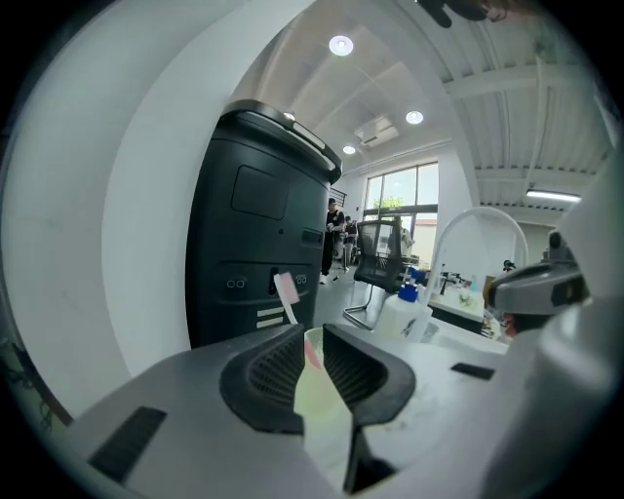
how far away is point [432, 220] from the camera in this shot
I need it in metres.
The camera is separated from point [432, 220] by 4.098 metres.
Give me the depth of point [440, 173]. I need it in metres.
In this image, the depth of point [440, 173] is roughly 3.574 metres.
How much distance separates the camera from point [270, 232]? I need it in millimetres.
Looking through the camera, point [270, 232] is about 420 millimetres away.
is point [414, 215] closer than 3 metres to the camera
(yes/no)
No
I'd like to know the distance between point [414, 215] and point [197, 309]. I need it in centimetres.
Point [414, 215] and point [197, 309] are 602.5 centimetres apart.
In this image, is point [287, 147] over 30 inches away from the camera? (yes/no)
No
